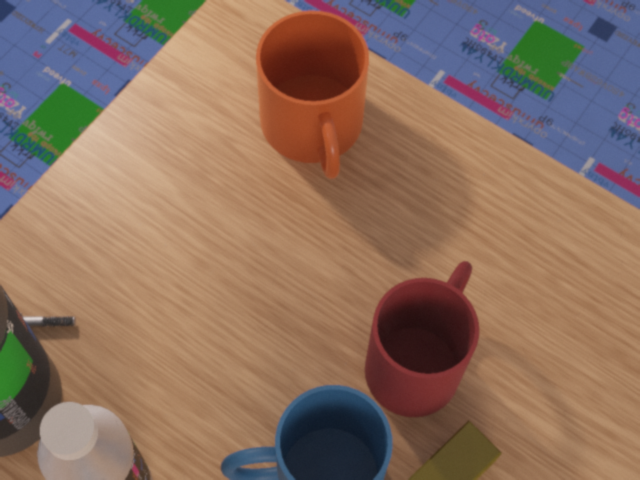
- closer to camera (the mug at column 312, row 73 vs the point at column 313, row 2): the mug at column 312, row 73
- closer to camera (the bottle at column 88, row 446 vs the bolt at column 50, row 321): the bottle
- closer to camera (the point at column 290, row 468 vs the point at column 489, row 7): the point at column 290, row 468
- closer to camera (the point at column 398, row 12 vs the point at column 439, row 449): the point at column 439, row 449
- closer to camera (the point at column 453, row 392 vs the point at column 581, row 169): the point at column 453, row 392
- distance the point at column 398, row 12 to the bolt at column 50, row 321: 1.150 meters
